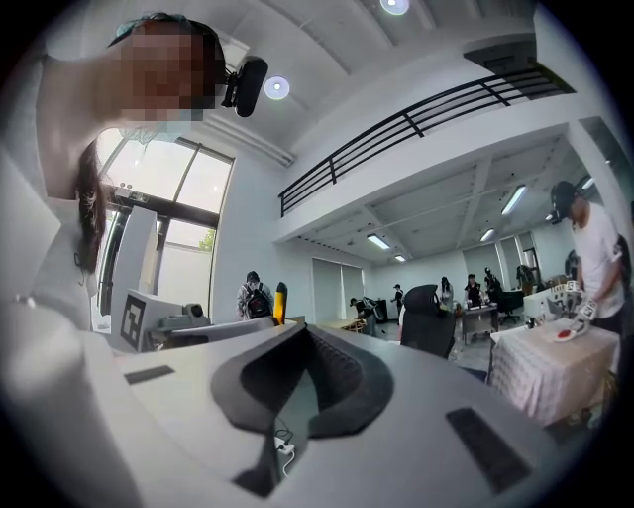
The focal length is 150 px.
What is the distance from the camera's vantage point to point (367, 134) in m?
2.107

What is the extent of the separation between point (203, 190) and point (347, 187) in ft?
9.498

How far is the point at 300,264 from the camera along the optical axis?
375.2 cm

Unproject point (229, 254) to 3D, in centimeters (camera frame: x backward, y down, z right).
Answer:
(-258.8, 3.7, -153.3)

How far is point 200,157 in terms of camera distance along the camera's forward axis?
8.721 ft

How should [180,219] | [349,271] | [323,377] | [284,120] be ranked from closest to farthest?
[323,377] → [180,219] → [284,120] → [349,271]

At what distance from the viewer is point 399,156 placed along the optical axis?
5.059 feet

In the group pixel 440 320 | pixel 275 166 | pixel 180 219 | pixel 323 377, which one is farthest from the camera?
pixel 275 166

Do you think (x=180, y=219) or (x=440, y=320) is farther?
(x=180, y=219)

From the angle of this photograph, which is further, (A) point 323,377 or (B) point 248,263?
(B) point 248,263

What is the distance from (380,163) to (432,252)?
4205 mm

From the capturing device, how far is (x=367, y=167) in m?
1.875

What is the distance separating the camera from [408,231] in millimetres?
3444

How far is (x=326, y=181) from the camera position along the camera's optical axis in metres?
2.672

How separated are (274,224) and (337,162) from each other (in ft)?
6.283

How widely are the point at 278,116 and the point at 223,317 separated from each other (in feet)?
15.157

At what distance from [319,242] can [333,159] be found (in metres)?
2.203

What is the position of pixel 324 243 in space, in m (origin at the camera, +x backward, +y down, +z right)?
(-4.234, -0.255, 0.361)

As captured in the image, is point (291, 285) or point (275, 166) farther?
point (275, 166)

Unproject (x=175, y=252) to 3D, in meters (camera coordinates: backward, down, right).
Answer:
(-2.166, 0.000, -2.461)

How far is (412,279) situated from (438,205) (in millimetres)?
3206

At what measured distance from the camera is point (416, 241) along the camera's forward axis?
13.081 ft

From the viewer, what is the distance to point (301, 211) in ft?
9.050
